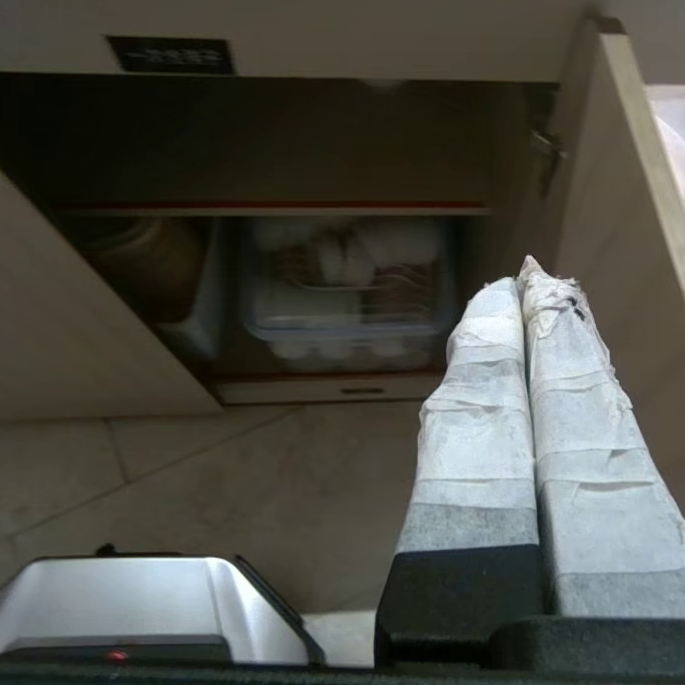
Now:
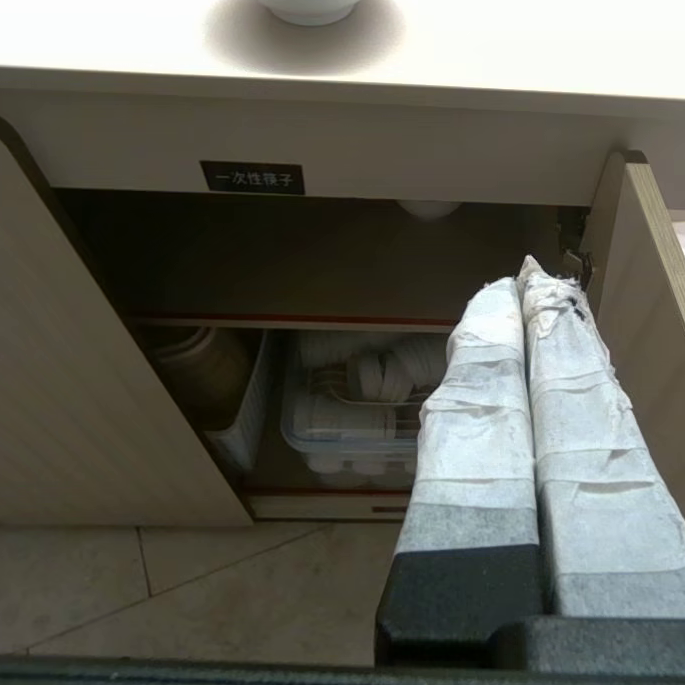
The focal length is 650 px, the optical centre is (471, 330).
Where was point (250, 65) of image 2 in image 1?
out of view
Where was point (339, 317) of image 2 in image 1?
[292, 202]
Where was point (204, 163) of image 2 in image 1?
[110, 38]
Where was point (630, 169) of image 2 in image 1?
[605, 41]
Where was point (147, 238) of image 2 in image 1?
[70, 117]
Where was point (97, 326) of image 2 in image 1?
[20, 227]
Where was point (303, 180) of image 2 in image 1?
[232, 58]
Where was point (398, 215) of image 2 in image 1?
[350, 85]
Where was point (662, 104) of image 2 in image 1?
out of view
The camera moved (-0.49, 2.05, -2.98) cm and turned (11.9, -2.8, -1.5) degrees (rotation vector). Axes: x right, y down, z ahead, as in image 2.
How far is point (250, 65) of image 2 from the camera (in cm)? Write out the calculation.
Same point in image 1: out of view, so can't triangulate
Depth: about 36.5 cm
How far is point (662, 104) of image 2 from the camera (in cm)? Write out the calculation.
Same point in image 1: out of view, so can't triangulate
Depth: about 38.6 cm
